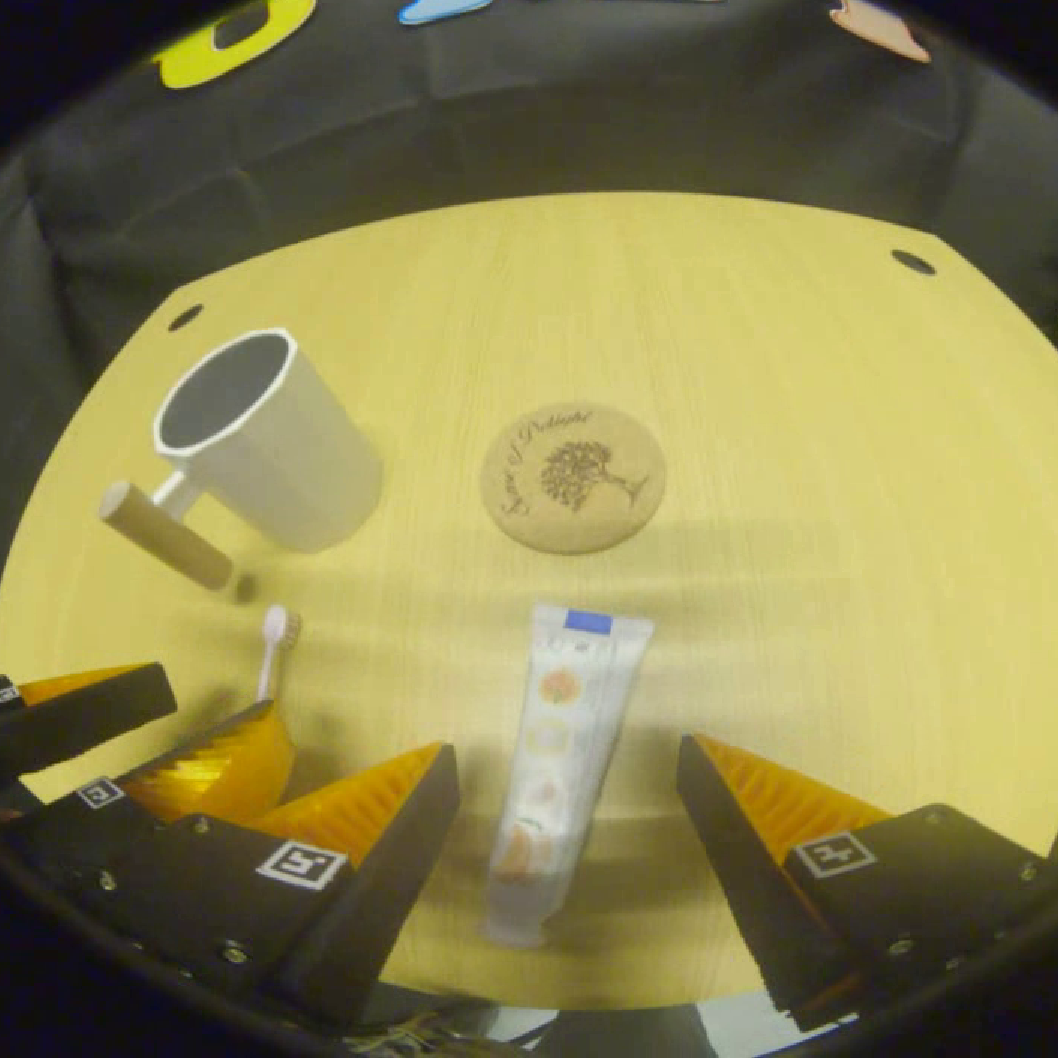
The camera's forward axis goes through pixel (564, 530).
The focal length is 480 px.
so where's the cup relative to the camera? x, y, z please, in millimetres, axes x right, y forward, z up.
(-118, 156, 41)
Please state where the toothpaste is relative to the camera as three numbers (x, y, z) in millimetres, using axes x right, y forward, z up.
(-10, 148, -136)
